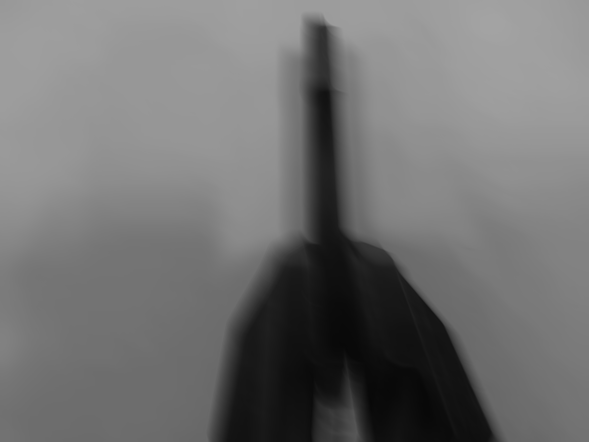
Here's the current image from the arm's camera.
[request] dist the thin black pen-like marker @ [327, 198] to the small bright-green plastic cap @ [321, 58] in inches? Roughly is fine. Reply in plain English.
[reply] That's roughly 2 inches.
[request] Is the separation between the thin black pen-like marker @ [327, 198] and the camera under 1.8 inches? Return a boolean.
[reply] False
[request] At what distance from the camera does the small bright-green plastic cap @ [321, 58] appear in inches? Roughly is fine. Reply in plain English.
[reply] About 4 inches.
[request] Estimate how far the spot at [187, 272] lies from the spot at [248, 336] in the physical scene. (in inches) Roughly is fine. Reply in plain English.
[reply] It comes to 2 inches.
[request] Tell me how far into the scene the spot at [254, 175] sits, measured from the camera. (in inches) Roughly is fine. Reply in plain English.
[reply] About 5 inches.
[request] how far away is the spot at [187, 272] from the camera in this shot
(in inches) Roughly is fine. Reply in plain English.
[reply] Maybe 4 inches.
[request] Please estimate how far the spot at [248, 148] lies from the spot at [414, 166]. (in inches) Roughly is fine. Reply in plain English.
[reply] Estimated: 2 inches.
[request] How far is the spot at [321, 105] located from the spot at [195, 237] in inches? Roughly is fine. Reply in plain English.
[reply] Close to 2 inches.
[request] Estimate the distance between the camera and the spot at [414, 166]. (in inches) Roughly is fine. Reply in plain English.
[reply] The camera is 5 inches from the spot at [414, 166].
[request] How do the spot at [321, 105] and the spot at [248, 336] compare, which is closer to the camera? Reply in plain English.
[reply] The spot at [248, 336], it seems.
